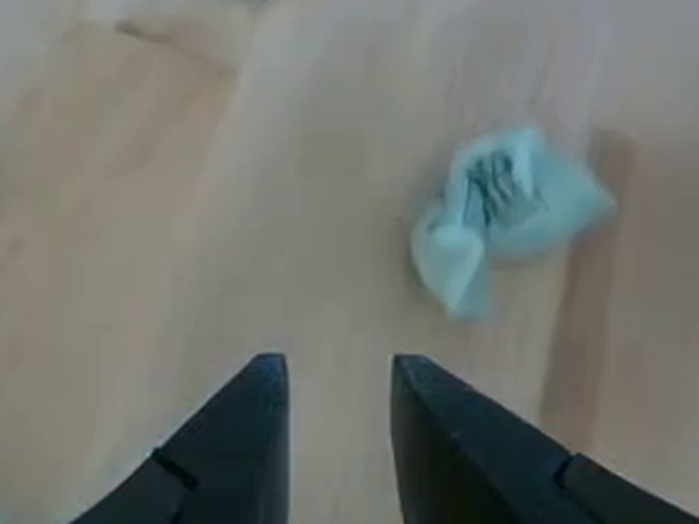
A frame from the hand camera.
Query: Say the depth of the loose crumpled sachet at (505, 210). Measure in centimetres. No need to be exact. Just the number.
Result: 18
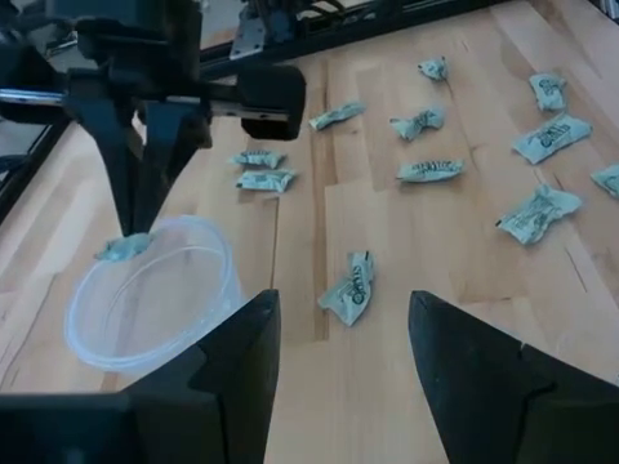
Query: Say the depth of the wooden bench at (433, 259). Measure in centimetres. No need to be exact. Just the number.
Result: 30
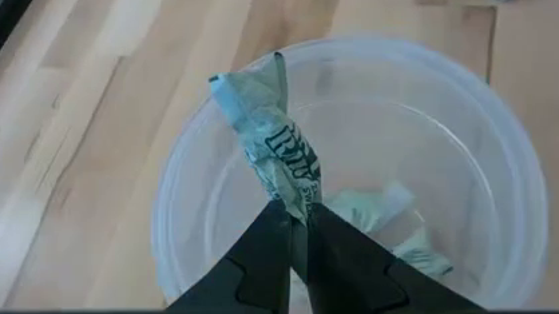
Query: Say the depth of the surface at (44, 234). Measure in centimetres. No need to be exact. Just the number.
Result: 24
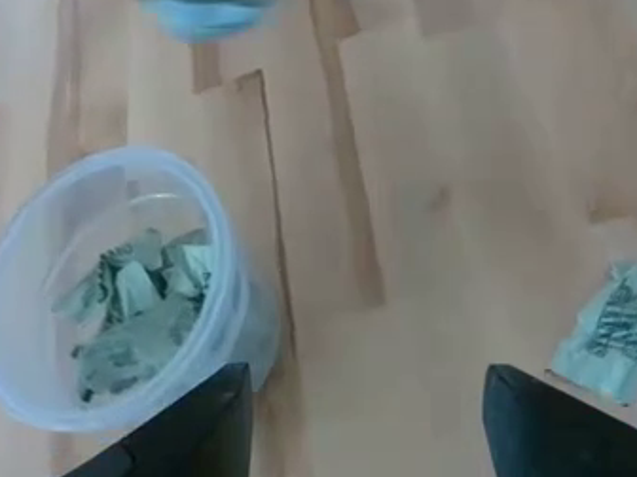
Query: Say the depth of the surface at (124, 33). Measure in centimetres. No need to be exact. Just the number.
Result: 40
